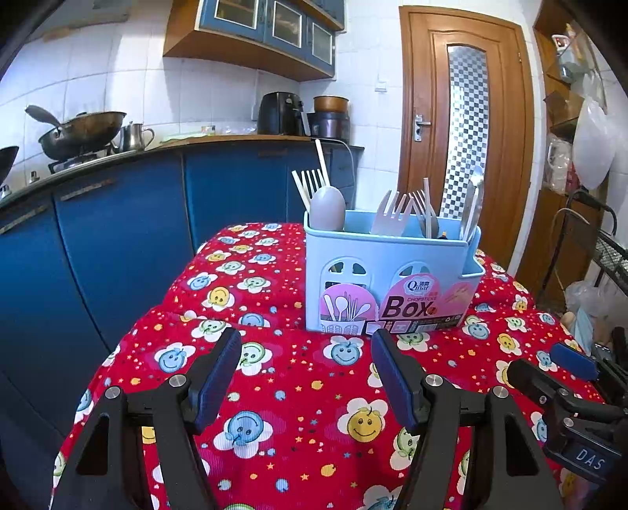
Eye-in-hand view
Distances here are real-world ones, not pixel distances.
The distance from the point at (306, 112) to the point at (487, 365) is 1873 millimetres.
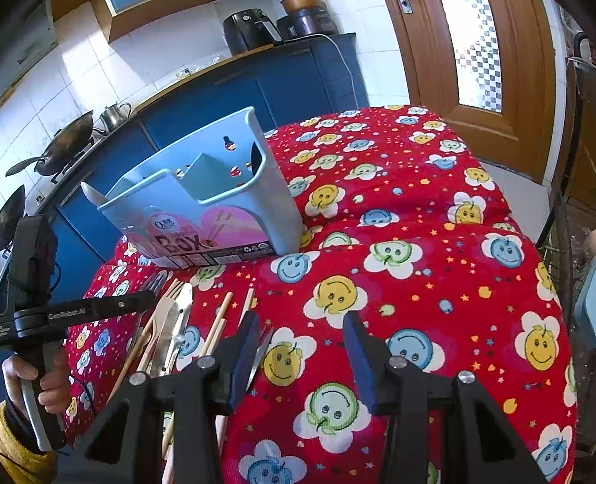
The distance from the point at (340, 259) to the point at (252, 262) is 77 millimetres.
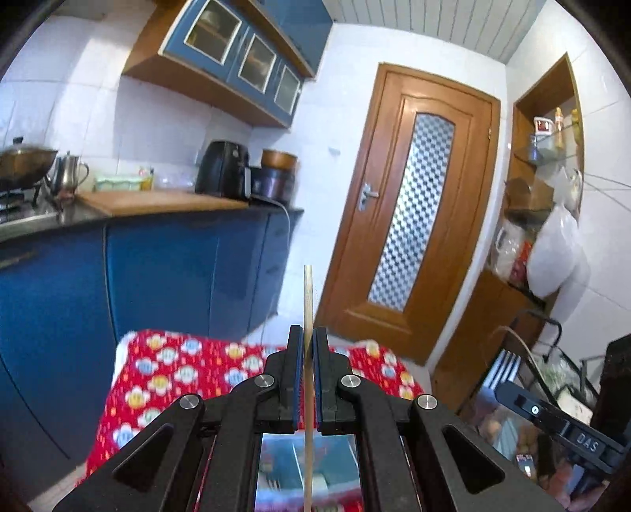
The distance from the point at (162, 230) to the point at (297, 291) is 1176 millimetres.
